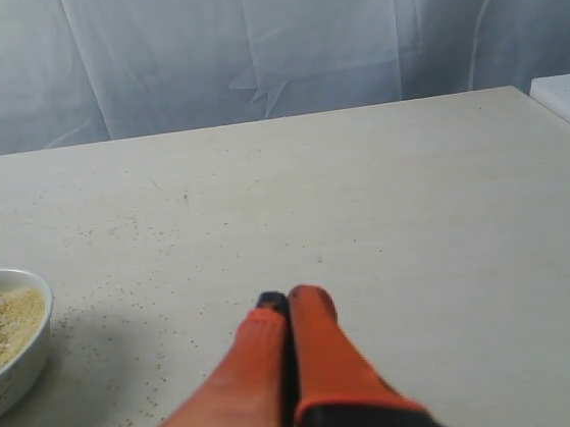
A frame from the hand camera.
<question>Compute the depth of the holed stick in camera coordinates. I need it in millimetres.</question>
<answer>I can't find the holed stick in this picture.</answer>
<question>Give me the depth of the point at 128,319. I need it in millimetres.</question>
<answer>390 mm</answer>
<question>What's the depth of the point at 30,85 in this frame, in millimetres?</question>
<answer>749 mm</answer>
